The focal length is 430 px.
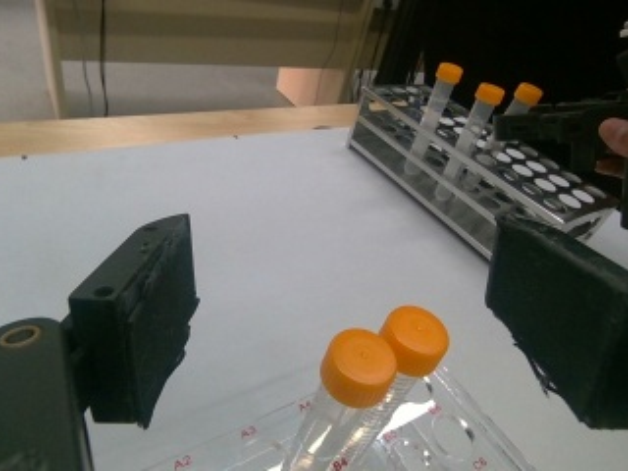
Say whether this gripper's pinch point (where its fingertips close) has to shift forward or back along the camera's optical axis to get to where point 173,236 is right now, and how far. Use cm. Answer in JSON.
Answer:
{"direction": "back", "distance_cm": 2.7}

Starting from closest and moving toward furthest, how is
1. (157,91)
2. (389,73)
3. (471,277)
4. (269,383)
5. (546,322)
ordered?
(546,322) → (269,383) → (471,277) → (389,73) → (157,91)

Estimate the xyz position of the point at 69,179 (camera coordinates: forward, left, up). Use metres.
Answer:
(0.344, 0.202, 0.046)

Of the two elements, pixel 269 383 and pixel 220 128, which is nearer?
pixel 269 383

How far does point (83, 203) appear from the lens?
12.82 inches

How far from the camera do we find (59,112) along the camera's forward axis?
147.5cm

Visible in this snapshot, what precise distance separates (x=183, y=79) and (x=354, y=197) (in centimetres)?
214.5

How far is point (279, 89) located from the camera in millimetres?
2465

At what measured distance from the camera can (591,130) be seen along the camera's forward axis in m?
0.34

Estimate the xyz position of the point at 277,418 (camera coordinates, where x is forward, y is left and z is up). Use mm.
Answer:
(157, 13, -68)

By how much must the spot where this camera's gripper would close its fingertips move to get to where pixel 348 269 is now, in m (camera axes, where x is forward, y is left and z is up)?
(0.227, -0.021, -0.025)

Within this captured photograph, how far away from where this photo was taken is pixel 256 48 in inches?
63.81

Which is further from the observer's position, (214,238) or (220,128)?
(220,128)

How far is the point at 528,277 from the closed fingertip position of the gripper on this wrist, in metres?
0.04

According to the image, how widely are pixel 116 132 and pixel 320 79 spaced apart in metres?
1.64

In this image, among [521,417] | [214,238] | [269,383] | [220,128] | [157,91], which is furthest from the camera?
[157,91]

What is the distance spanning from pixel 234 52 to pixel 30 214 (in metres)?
1.46

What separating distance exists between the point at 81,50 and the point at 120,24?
15.0 centimetres

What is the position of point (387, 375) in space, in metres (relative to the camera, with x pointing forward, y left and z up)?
(0.121, -0.021, -0.040)

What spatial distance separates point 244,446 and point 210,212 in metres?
0.23

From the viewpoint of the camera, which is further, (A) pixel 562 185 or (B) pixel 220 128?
(B) pixel 220 128

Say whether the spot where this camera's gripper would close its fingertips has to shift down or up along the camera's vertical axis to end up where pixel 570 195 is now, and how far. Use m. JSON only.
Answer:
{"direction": "up", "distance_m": 0.036}

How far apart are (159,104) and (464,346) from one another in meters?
1.99

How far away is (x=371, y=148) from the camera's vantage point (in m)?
0.47

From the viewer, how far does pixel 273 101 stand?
7.641ft

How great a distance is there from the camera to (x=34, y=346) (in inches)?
2.31

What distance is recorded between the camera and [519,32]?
1.23m
